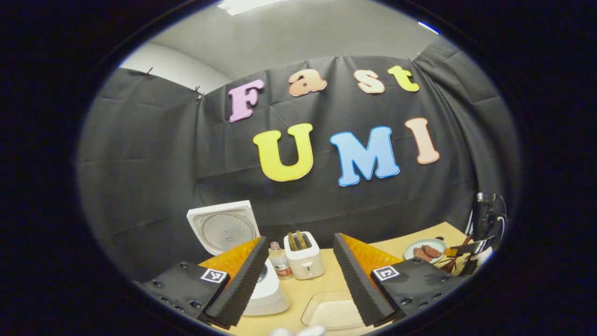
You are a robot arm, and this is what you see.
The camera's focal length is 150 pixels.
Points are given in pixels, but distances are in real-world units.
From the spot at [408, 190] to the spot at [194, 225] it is 106.4 centimetres.
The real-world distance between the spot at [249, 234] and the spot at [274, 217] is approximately 33.8 centimetres.
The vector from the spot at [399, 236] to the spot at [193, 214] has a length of 109.9 centimetres.
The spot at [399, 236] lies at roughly 69.6 centimetres from the camera.
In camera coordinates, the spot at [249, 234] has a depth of 51.9 centimetres.
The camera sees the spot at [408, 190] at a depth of 68.4 centimetres.
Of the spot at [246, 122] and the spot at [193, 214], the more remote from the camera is the spot at [246, 122].
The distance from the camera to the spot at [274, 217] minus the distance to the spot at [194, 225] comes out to 43.3 centimetres.
